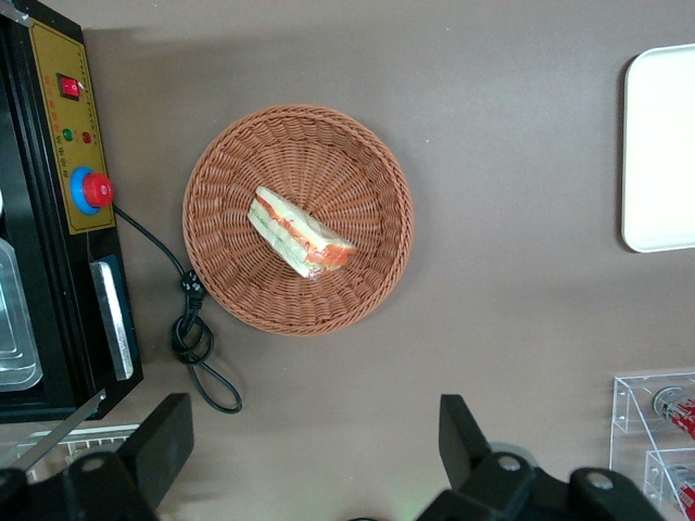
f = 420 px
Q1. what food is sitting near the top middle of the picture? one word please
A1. sandwich

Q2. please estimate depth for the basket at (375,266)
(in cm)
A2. 57.3cm

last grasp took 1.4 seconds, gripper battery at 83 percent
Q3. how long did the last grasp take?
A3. the last grasp took 1.4 seconds.

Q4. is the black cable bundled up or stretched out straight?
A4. partly bundled up

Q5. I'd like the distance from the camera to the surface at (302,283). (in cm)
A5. 59.1cm

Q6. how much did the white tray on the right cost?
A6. can't tell the price of the tray from the photo.

